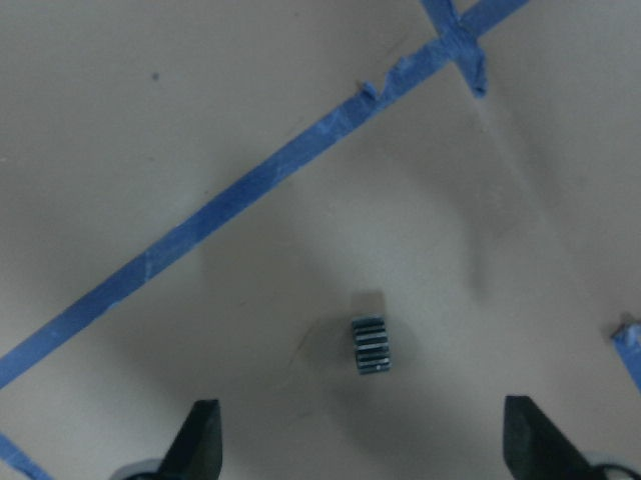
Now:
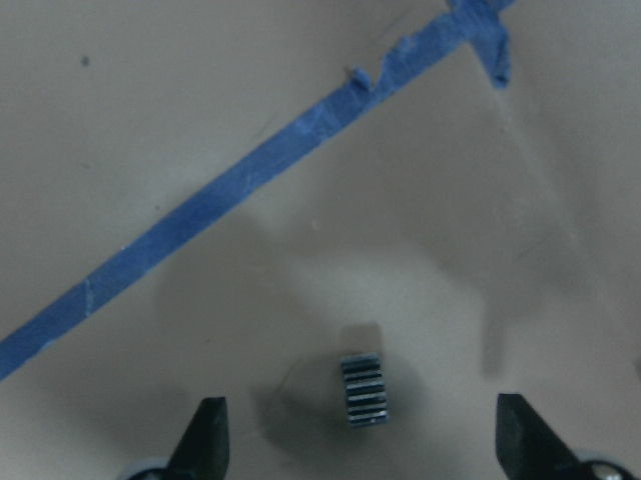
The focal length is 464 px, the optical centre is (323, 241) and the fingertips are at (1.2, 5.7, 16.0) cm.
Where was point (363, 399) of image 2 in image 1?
[370, 348]
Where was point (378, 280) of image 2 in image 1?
[382, 254]
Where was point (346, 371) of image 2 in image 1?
[356, 327]
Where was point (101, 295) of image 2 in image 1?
[158, 264]
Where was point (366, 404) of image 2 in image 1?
[372, 352]
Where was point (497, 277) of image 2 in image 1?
[480, 252]
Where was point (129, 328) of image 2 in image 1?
[180, 292]
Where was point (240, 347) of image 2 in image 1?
[269, 310]
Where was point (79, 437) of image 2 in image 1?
[134, 388]
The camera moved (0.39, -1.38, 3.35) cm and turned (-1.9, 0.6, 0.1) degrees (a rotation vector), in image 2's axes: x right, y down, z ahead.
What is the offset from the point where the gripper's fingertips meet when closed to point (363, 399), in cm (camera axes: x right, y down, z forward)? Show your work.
Same point in image 1: (370, 348)
Lens distortion: small
With the camera's turn undone = (370, 348) rotated by (1.9, -0.6, -0.1) degrees = (365, 332)
Shift in y = 332 - 399 = -67 px
Pixels from centre = 332 - 241 = 91 px
Depth = (focal length * move down - pixels from centre * move ahead) / shift = (464 * (-1.38) - 91 * 3.35) / (-67) = (-640.32 - 304.85) / (-67) = -945.17 / (-67) = 14.1 cm
Right of the camera = (x - centre x) * depth / focal length = (363 - 323) * 14.1 / 464 = 1.2 cm
Down from the camera = (y - centre y) * depth / focal length = (399 - 241) * 14.1 / 464 = 4.8 cm
Offset = (right, down, depth) - fingertips = (1.2, 4.8, 14.1) - (1.2, 5.7, 16.0) = (0.0, -0.9, -1.9) cm
Between the fingers? maybe
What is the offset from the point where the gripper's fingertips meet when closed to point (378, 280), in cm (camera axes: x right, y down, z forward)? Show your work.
Same point in image 1: (382, 254)
Lens distortion: small
With the camera's turn undone = (382, 254) rotated by (1.9, -0.6, -0.1) degrees = (377, 239)
Shift in y = 239 - 280 = -41 px
Pixels from centre = 239 - 241 = -2 px
Depth = (focal length * move down - pixels from centre * move ahead) / shift = (464 * (-1.38) - (-2) * 3.35) / (-41) = (-640.32 - (-6.7)) / (-41) = -633.62 / (-41) = 15.5 cm
Right of the camera = (x - centre x) * depth / focal length = (378 - 323) * 15.5 / 464 = 1.8 cm
Down from the camera = (y - centre y) * depth / focal length = (280 - 241) * 15.5 / 464 = 1.3 cm
Offset = (right, down, depth) - fingertips = (1.8, 1.3, 15.5) - (1.2, 5.7, 16.0) = (0.6, -4.4, -0.5) cm
Between the fingers? no
